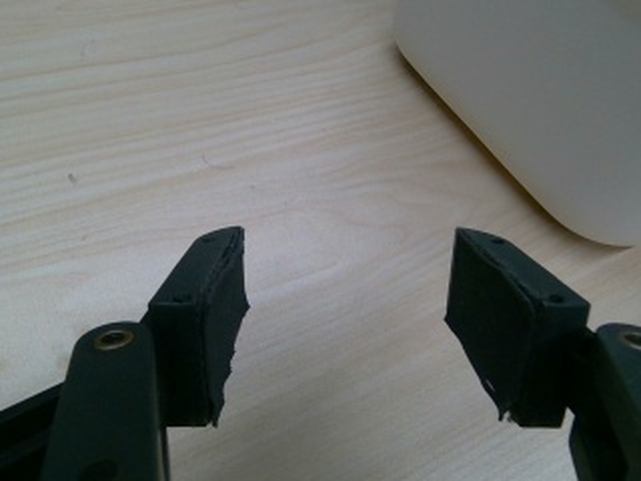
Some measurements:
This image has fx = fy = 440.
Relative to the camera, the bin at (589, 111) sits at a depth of 145 millimeters.
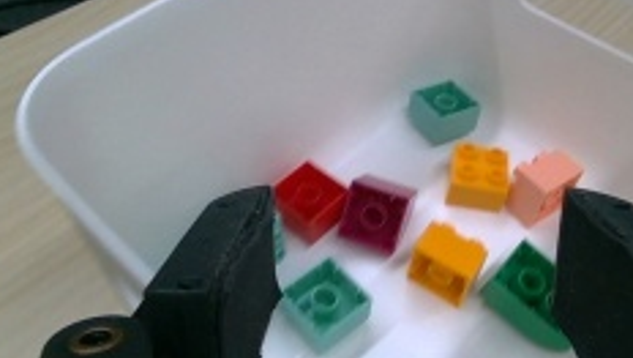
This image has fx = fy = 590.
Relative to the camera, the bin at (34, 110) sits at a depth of 183 millimeters.
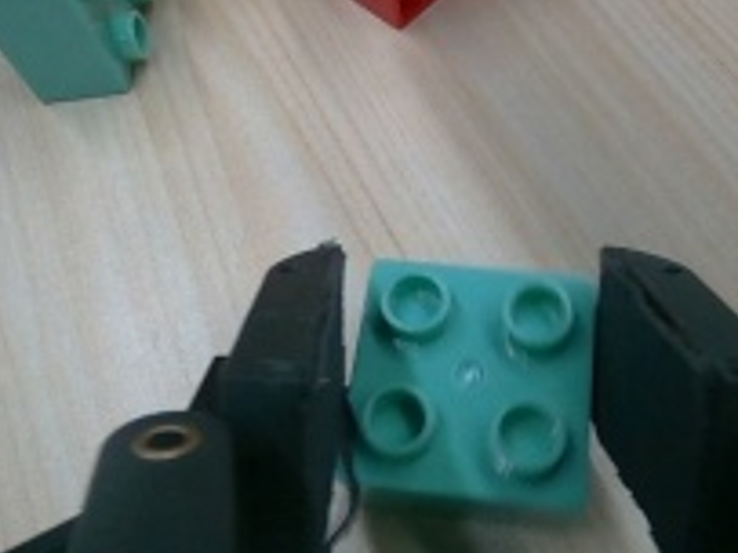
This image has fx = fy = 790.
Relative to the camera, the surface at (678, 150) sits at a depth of 135 millimeters.
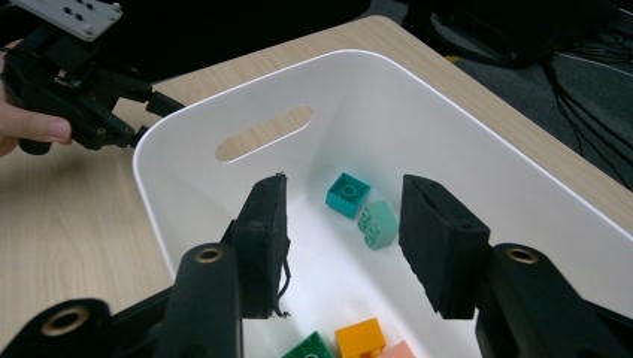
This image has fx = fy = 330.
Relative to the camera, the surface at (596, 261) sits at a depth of 168 millimeters.
